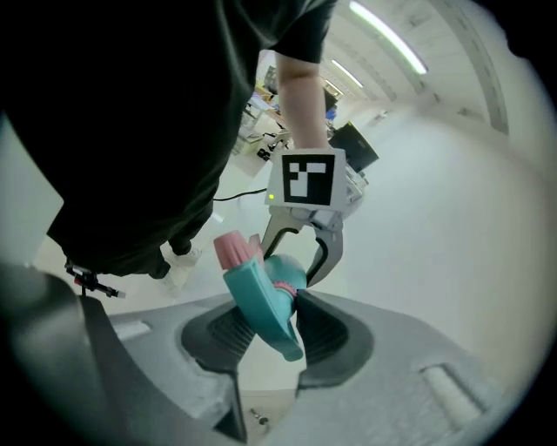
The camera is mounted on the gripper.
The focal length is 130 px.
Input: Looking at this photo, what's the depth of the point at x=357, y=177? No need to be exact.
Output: 152 cm
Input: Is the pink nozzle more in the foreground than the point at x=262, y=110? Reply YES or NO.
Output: YES
